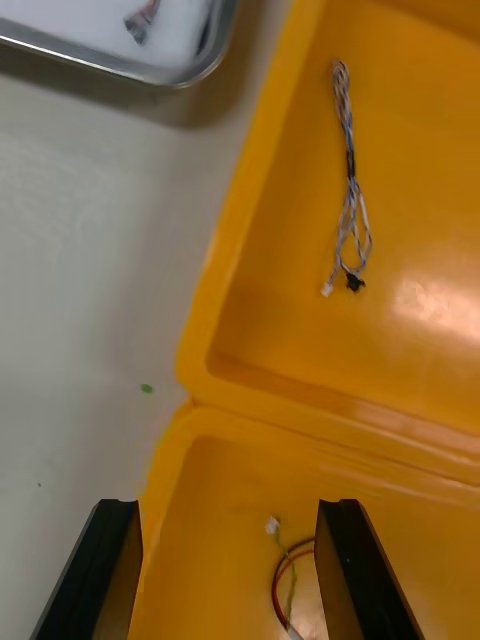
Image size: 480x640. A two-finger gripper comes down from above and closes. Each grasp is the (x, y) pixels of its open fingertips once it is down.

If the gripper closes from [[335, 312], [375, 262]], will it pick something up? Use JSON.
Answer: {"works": true}

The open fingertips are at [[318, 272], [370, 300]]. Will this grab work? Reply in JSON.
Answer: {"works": true}

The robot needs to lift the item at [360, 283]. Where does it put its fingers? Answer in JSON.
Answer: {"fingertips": [[310, 282], [389, 285]]}

